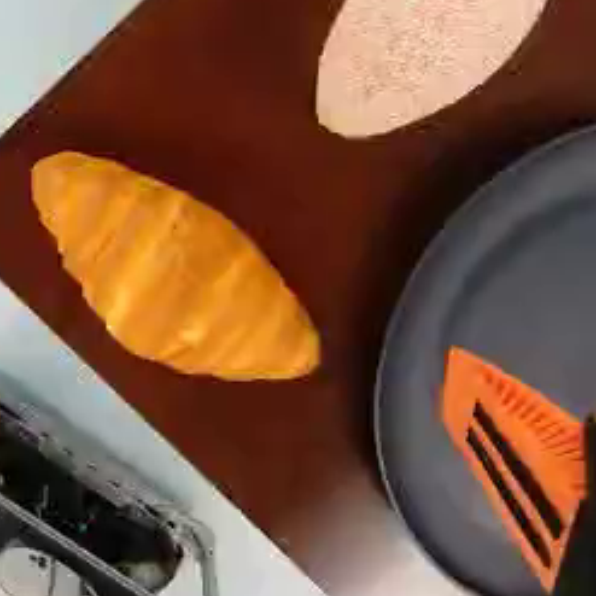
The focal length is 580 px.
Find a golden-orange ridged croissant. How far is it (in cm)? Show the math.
Location: (184, 290)
Opposite edges: (52, 158), (272, 378)
Apparent span = sqrt((272 - 52)**2 + (378 - 158)**2) = 311 px
Actual span ~ 12.8 cm
Depth = focal length * actual span / apparent span = 580 * 12.8 / 311 = 23.9 cm
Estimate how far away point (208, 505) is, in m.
1.118
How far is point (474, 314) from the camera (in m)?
0.273
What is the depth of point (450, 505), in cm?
28.7
